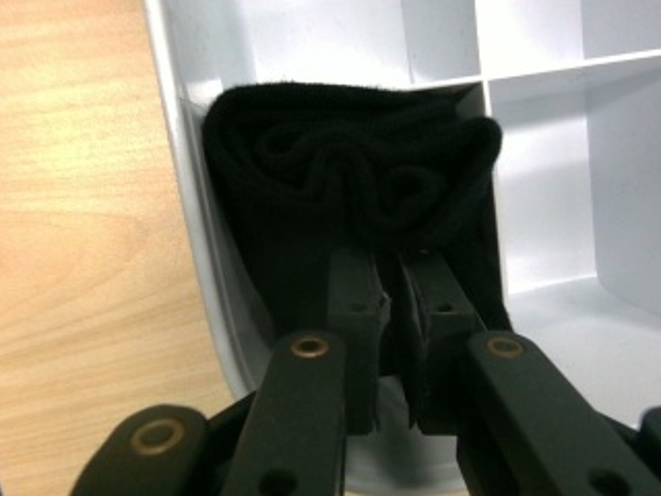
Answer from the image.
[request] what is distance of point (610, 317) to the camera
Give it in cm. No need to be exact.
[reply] about 14 centimetres
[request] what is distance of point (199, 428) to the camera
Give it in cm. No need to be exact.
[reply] about 6 centimetres
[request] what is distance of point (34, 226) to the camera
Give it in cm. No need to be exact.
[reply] about 15 centimetres
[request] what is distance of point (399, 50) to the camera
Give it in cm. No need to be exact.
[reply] about 15 centimetres
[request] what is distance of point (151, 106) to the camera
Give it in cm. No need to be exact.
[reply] about 14 centimetres
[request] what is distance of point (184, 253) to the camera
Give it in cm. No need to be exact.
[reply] about 15 centimetres
